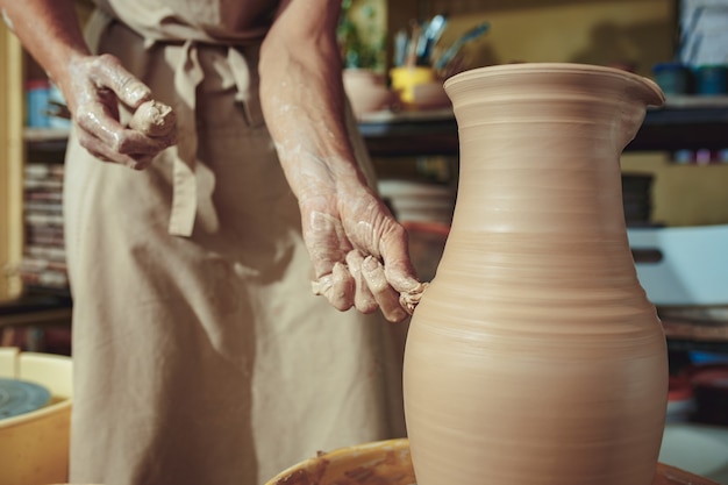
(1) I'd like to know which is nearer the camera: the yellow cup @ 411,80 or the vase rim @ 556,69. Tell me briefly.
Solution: The vase rim is nearer.
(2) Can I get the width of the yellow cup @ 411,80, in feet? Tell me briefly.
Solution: I'd say 0.2 ft.
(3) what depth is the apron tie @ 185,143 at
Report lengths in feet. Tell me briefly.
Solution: About 4.0 ft.
